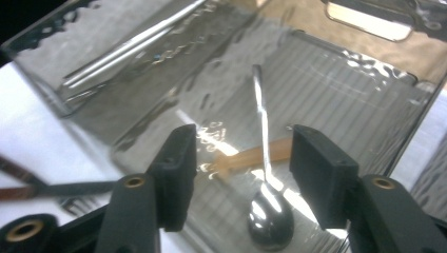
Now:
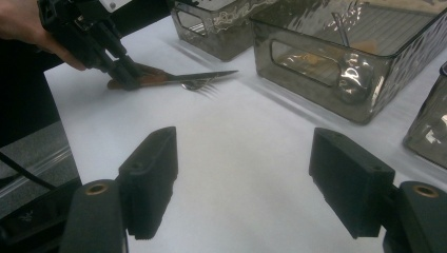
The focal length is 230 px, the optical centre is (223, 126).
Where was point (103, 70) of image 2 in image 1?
out of view
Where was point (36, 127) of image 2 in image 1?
out of view
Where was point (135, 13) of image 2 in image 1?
out of view
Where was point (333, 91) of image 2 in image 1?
out of view
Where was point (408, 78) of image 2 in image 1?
hidden
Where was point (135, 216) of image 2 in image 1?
on the gripper
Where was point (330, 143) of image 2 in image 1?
on the gripper
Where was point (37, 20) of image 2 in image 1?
out of view
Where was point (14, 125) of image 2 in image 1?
out of view
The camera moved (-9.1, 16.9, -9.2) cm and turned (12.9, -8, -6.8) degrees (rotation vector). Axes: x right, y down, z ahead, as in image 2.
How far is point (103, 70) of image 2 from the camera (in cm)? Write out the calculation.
Same point in image 1: out of view, so can't triangulate
Depth ~ 30.5 cm
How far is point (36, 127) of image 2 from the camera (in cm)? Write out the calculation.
Same point in image 1: out of view, so can't triangulate
Depth ~ 125.0 cm
